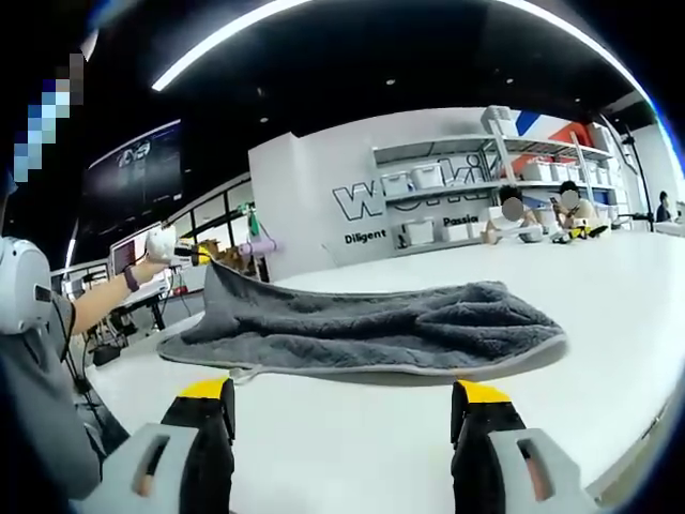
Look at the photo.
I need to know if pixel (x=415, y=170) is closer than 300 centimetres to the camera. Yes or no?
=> yes
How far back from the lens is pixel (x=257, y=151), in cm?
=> It's roughly 267.1 centimetres from the lens.
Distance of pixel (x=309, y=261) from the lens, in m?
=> Pixel (x=309, y=261) sits about 2.855 metres away.
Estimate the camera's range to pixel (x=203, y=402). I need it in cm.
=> It's roughly 7.3 centimetres from the lens.
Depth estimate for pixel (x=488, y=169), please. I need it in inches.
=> 89.5 inches.
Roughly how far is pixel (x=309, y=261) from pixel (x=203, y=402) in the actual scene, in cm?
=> Roughly 281.8 centimetres in a straight line.
